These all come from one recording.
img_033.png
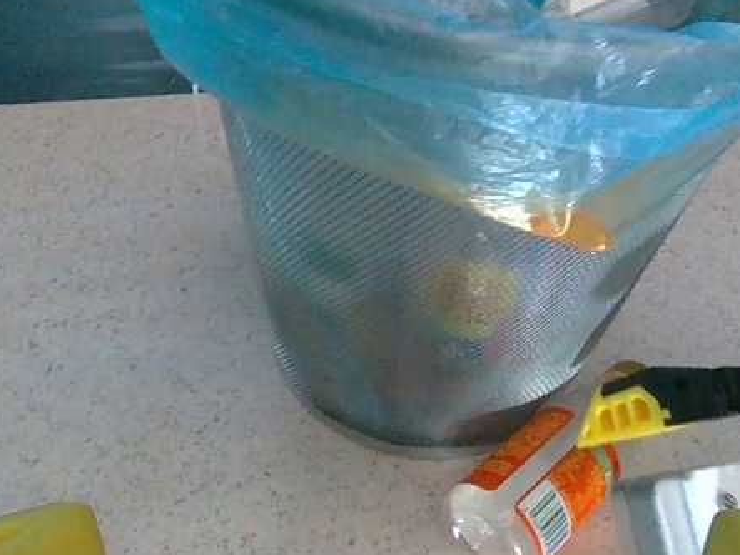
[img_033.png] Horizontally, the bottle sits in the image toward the right.
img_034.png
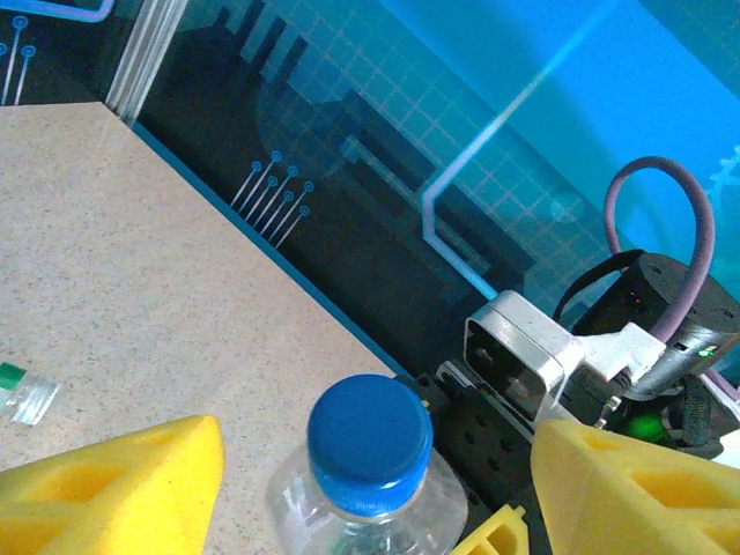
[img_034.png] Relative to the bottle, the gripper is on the right.
